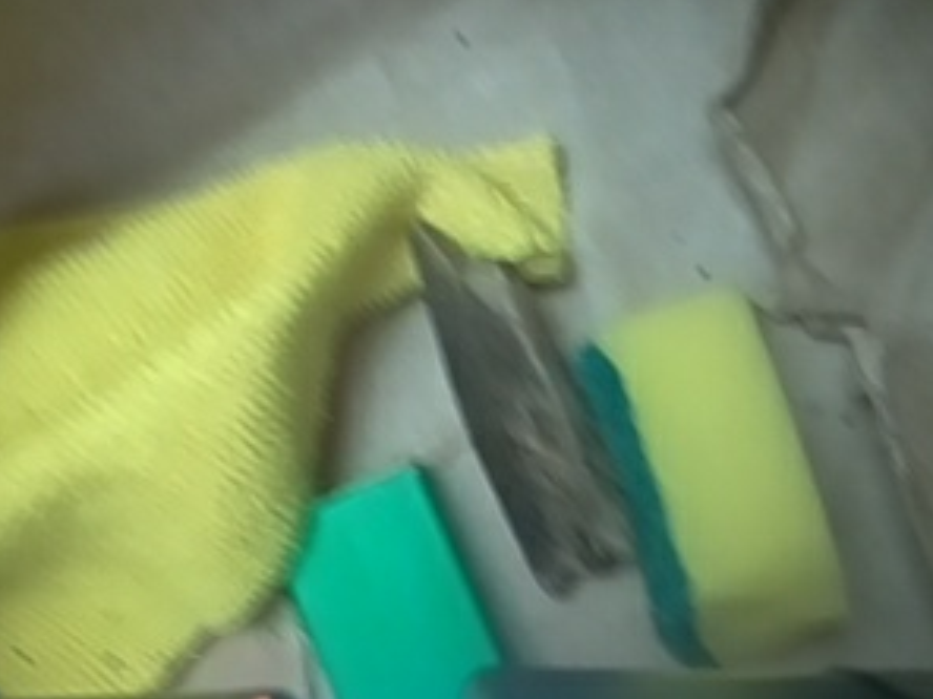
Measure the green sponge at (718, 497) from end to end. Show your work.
Actual span ≈ 5.4 cm
Opposite edges: (660, 309), (765, 646)
Span in the image = √((765 − 660)² + (646 − 309)²) = 353 px
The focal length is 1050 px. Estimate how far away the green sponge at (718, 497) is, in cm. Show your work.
Depth = focal length × actual span ÷ span in the image = 1050 × 5.4 ÷ 353 = 16.1 cm
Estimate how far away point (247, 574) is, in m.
0.178
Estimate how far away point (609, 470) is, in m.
0.175
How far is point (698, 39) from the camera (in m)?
0.183
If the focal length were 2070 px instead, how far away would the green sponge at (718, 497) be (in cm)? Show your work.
Depth = focal length × actual span ÷ span in the image = 2070 × 5.4 ÷ 353 = 31.7 cm
